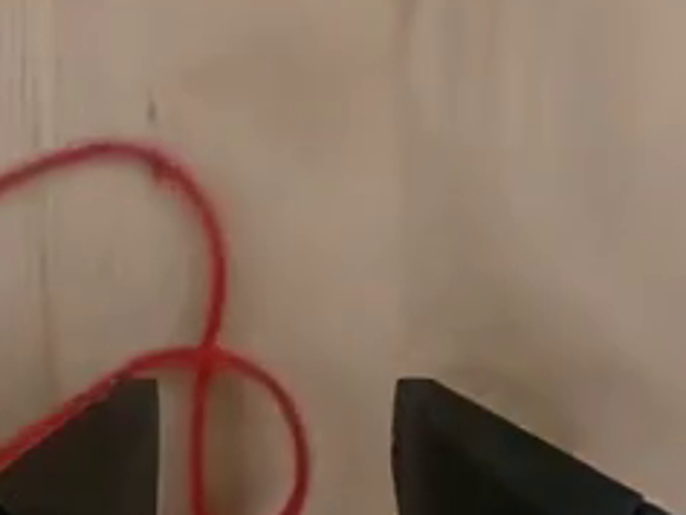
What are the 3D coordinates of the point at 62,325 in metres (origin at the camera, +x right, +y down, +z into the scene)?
(-0.037, 0.009, 0.120)

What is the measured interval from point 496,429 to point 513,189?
49 millimetres

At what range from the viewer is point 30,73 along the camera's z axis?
119 mm

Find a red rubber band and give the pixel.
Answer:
(218, 282)

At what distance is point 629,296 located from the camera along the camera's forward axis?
0.465 ft

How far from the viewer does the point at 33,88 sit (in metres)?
0.120

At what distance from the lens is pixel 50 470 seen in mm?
79

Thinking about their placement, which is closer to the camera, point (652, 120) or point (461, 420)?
point (461, 420)

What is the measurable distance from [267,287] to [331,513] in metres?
0.032

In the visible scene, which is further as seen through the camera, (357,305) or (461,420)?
(357,305)

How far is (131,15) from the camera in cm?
12.3

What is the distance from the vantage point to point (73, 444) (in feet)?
0.308

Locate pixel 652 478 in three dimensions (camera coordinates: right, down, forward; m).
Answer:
(0.043, 0.031, 0.142)

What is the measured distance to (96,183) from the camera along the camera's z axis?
12.2 centimetres

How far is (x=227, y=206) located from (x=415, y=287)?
28 millimetres

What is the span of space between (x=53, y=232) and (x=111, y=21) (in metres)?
0.029

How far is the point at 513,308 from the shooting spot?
13.7 cm
